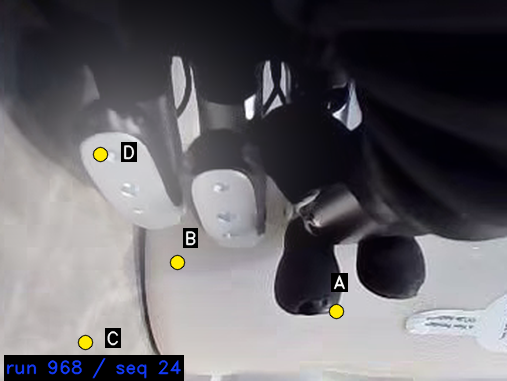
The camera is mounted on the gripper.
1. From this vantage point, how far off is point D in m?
0.082 metres
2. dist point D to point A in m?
0.077 metres
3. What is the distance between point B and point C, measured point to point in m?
0.039 metres
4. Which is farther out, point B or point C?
point B
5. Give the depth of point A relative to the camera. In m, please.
0.120 metres
